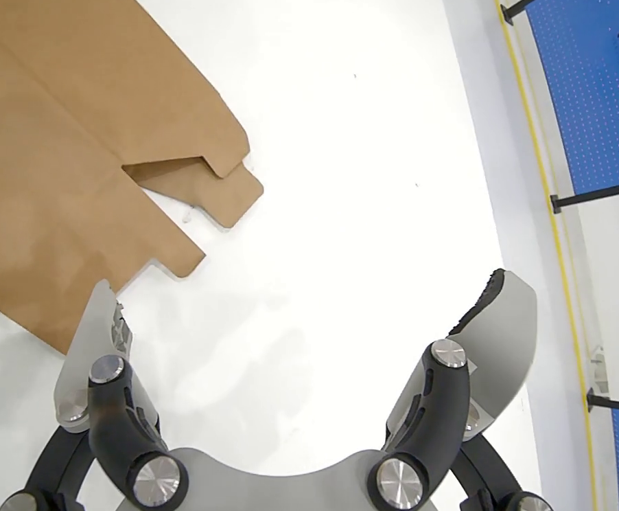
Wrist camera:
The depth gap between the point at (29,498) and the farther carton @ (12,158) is 8.5 cm.
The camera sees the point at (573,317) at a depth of 223.2 cm.
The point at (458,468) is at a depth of 8.7 cm.
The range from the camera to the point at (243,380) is 20.5 cm.
